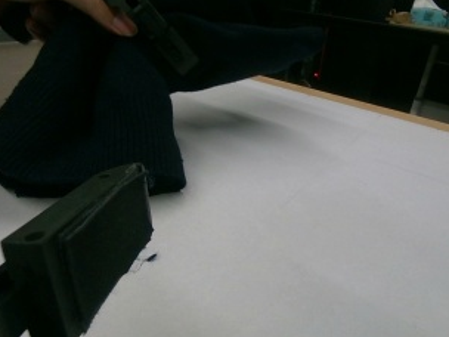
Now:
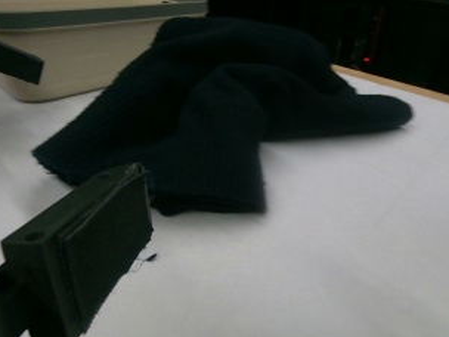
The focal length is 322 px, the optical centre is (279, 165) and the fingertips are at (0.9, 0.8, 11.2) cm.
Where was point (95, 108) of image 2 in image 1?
[18, 102]
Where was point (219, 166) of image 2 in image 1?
[141, 152]
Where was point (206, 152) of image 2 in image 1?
[129, 142]
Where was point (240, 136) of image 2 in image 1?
[155, 120]
